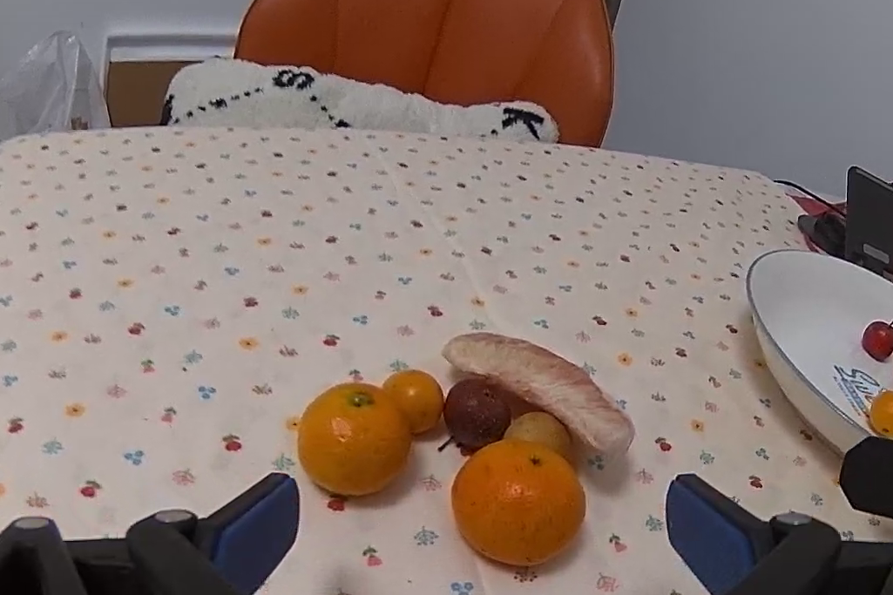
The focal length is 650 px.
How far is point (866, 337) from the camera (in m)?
0.369
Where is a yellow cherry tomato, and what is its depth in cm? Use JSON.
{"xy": [890, 413], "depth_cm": 28.5}
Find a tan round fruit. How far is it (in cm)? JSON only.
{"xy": [542, 429], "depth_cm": 22.9}
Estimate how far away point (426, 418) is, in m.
0.238
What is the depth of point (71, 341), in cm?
23.8
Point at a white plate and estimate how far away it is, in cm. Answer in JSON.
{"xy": [813, 302], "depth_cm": 37.5}
